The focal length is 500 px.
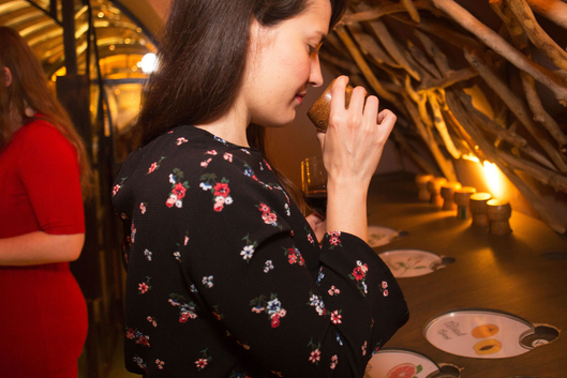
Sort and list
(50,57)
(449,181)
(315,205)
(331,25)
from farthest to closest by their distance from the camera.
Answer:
1. (50,57)
2. (449,181)
3. (315,205)
4. (331,25)

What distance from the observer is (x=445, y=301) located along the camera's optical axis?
4.53ft

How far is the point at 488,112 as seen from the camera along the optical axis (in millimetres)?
1954

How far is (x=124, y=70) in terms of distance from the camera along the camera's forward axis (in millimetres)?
5520

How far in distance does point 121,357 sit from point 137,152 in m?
2.68

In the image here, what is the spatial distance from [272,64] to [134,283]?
0.33 m

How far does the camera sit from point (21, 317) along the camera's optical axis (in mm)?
1274

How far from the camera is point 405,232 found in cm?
204

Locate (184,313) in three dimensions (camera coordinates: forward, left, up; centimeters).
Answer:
(61, 12, -15)

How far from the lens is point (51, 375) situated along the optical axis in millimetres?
1281

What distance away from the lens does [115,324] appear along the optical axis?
3.07m

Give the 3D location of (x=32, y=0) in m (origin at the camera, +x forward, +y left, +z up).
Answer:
(3.51, 1.76, 1.33)

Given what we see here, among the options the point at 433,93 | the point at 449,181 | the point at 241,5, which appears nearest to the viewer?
the point at 241,5

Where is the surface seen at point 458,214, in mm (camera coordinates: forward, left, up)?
(2151, -760, -111)

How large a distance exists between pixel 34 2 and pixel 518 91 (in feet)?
10.8

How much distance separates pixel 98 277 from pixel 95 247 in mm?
164

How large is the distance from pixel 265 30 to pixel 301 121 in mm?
2407

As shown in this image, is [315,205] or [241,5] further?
[315,205]

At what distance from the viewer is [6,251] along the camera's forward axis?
1229 mm

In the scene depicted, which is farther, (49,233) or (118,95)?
(118,95)

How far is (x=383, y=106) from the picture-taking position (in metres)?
2.79

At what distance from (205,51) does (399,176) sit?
2.69m

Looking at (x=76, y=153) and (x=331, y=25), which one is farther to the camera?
(x=76, y=153)
